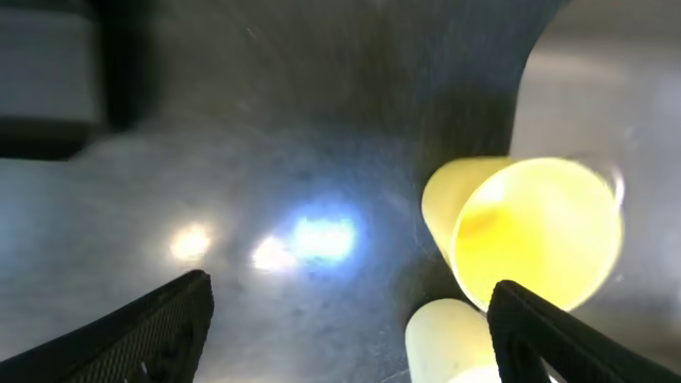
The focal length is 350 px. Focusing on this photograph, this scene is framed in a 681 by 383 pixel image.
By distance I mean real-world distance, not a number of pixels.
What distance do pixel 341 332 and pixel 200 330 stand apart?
0.176m

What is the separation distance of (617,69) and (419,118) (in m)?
0.158

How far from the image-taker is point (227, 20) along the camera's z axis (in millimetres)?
220

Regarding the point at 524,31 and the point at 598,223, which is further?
the point at 524,31

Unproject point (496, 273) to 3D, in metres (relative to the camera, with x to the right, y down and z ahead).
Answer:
(0.100, 0.050, 0.210)

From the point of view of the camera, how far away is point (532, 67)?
0.804 ft

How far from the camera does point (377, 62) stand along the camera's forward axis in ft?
0.765

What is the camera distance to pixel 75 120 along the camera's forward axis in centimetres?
21.9

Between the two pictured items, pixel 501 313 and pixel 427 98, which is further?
pixel 427 98

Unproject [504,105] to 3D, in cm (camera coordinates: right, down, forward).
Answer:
(12.3, -6.2, 24.6)

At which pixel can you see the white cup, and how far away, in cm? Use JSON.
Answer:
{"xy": [452, 343], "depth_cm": 20.6}

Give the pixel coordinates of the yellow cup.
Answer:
[532, 228]

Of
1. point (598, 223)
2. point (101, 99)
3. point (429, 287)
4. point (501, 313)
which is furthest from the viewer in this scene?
point (429, 287)

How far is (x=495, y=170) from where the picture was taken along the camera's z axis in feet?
0.578

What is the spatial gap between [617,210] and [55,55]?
1.352 feet

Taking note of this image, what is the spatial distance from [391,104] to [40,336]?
0.959ft

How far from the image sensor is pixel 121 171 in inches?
8.92

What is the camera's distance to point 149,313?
78 mm

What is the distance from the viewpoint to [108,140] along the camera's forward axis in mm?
223
